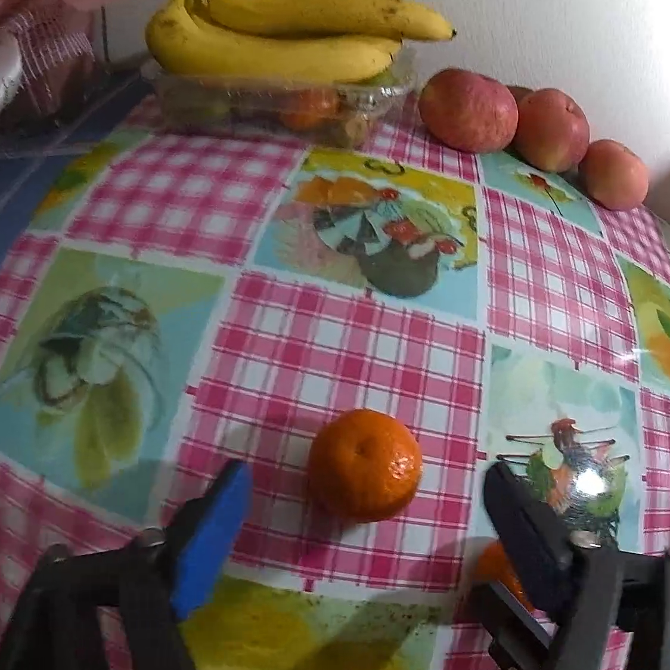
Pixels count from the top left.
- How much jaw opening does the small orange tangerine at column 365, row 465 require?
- Roughly 3.8 centimeters.
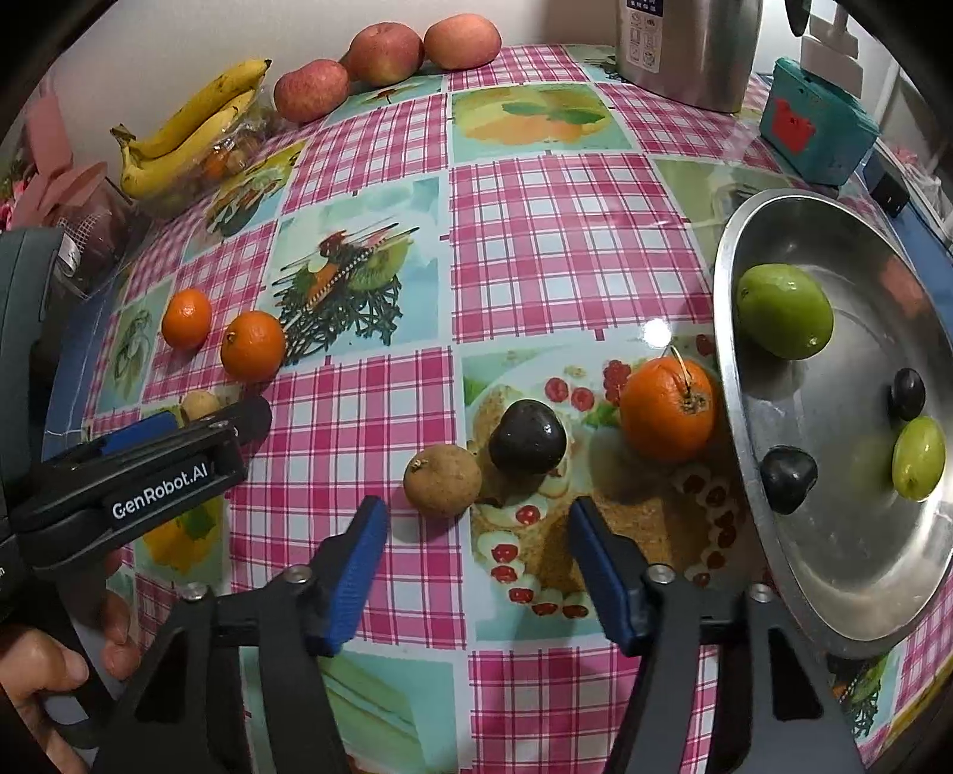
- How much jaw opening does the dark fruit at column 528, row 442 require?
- Roughly 2.4 centimeters.
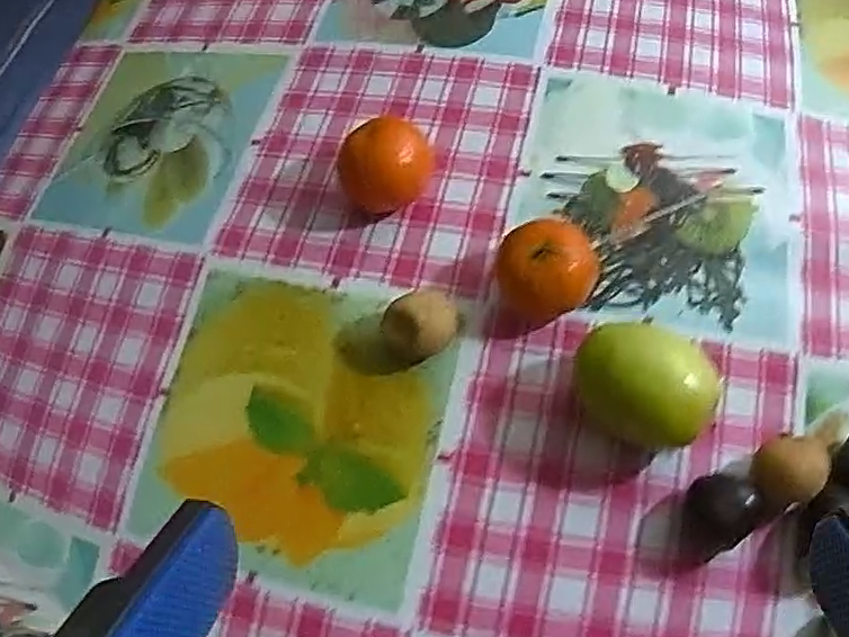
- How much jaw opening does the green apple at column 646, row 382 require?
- Roughly 4.9 centimeters.
